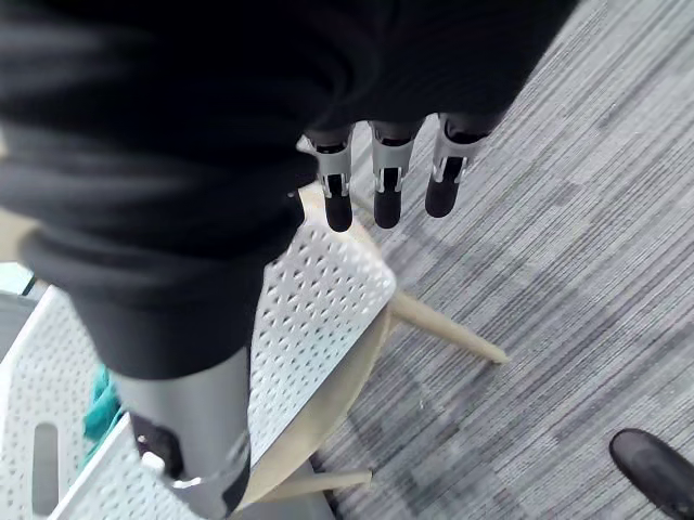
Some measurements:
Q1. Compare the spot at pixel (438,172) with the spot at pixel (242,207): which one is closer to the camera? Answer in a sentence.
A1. Between the spot at pixel (438,172) and the spot at pixel (242,207), the one more in the foreground is the spot at pixel (242,207).

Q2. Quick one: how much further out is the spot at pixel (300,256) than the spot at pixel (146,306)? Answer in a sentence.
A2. The difference in camera distance, the spot at pixel (300,256) minus the spot at pixel (146,306), is 19.1 cm.

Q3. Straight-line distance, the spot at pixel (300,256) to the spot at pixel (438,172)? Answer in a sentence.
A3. The vector from the spot at pixel (300,256) to the spot at pixel (438,172) has a length of 12.4 cm.

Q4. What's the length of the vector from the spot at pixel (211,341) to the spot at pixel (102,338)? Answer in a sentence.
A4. The spot at pixel (211,341) and the spot at pixel (102,338) are 2.3 cm apart.

